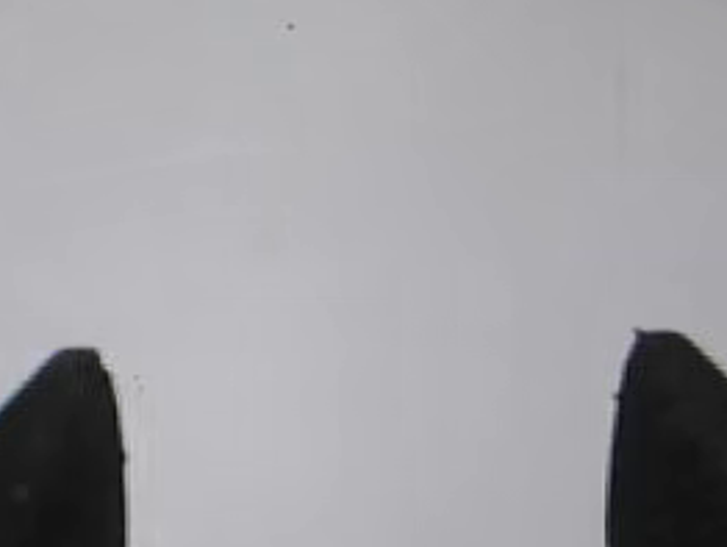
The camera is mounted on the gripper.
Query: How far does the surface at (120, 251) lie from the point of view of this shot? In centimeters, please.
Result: 39.6 centimetres
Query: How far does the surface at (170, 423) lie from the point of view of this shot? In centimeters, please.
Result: 36.7 centimetres
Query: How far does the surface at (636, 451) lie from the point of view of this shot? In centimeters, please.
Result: 11.3 centimetres
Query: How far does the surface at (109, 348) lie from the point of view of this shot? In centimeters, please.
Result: 37.9 centimetres
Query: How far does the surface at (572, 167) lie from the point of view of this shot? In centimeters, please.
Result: 41.7 centimetres
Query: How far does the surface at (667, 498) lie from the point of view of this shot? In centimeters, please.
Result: 10.5 centimetres
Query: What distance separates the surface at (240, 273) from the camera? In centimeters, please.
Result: 39.3 centimetres
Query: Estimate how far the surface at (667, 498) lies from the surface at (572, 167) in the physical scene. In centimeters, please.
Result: 31.8 centimetres
